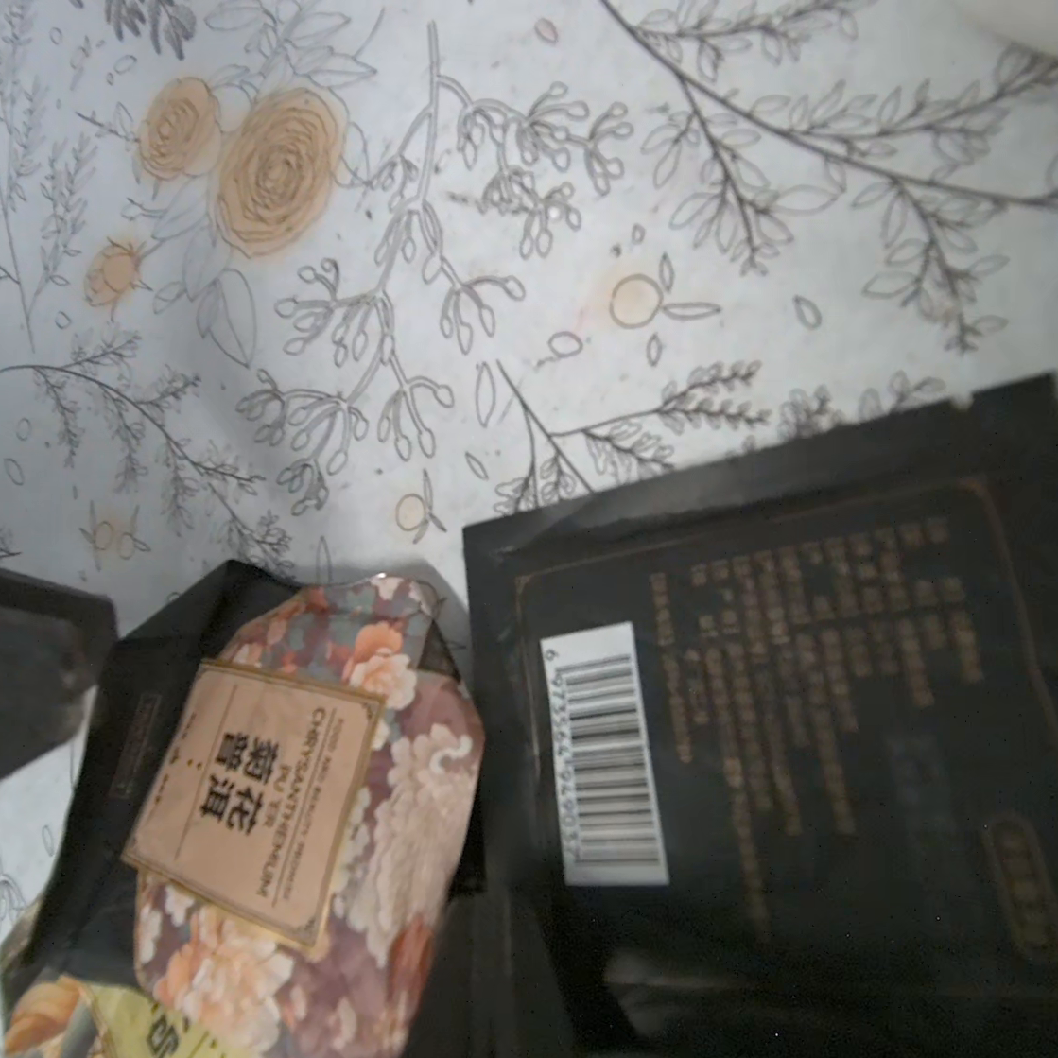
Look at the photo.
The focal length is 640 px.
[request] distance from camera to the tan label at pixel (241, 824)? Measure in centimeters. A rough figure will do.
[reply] Close to 11 centimeters.
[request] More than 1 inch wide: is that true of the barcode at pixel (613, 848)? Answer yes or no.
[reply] no
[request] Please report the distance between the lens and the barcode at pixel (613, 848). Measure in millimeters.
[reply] 95 millimeters or so.
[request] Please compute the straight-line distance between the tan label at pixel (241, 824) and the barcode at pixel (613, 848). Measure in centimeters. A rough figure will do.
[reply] Straight line: 6 centimeters.
